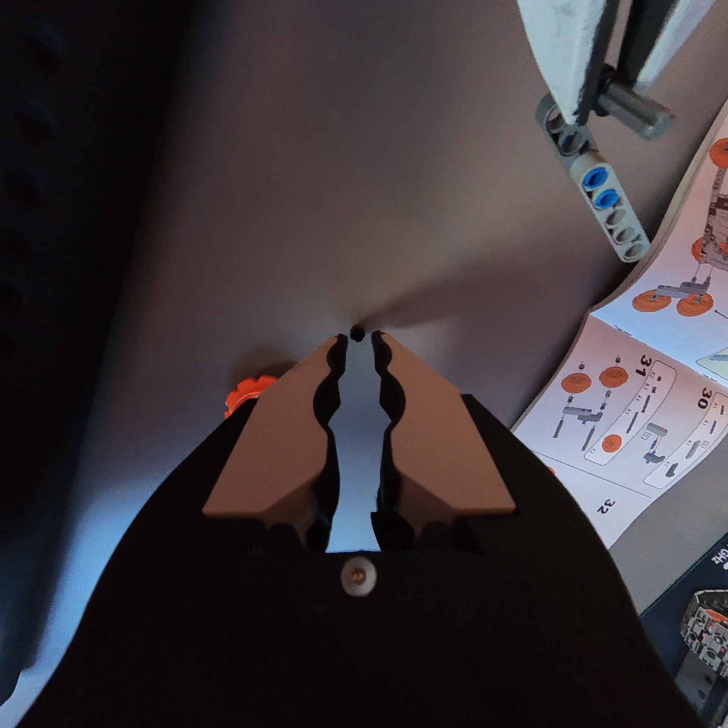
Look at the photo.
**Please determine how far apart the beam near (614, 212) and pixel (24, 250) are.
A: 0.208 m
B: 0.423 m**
A

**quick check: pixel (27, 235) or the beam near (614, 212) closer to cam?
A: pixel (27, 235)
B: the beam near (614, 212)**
B

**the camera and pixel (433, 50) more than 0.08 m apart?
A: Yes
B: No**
A

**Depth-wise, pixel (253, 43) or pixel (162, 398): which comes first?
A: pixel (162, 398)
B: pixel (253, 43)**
B

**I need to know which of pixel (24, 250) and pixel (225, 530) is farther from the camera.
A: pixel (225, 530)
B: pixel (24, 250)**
B

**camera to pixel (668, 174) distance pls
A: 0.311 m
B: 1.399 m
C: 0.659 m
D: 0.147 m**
D

